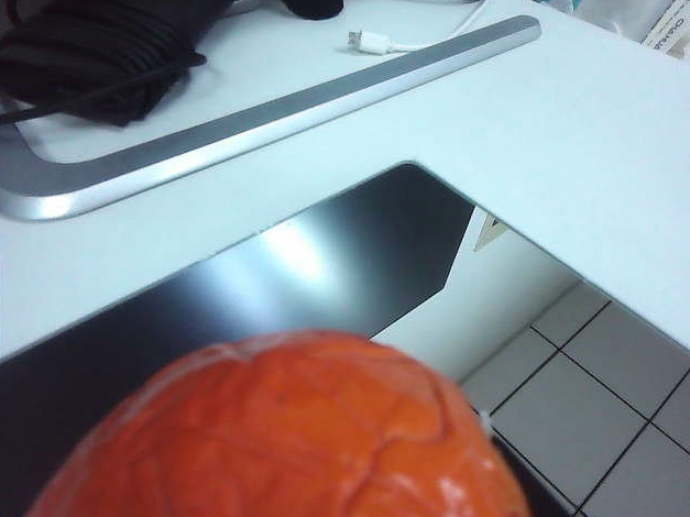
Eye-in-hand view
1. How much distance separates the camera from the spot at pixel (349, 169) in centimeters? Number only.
21.9
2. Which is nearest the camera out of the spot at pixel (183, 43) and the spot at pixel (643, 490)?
spot at pixel (643, 490)
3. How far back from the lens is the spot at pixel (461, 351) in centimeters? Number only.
15.6
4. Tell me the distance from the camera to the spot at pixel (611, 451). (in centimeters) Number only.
13.8
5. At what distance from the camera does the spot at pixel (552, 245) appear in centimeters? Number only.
19.3
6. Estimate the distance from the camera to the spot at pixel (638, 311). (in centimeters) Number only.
17.3
